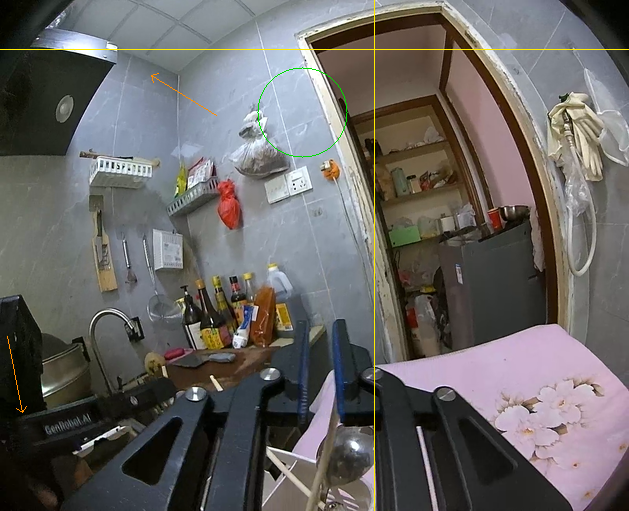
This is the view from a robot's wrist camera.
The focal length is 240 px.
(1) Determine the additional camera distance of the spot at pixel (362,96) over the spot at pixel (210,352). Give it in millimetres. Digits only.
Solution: 1058
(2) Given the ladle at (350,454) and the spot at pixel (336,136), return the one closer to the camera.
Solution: ladle at (350,454)
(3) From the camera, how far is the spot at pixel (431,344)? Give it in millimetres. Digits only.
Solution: 1515
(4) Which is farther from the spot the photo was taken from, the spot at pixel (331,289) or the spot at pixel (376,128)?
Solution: spot at pixel (376,128)
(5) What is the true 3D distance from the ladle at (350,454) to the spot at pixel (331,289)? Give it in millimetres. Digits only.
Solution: 694
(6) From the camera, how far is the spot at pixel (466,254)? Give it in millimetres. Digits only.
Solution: 936
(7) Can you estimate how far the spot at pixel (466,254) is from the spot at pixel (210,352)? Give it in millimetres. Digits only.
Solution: 1099
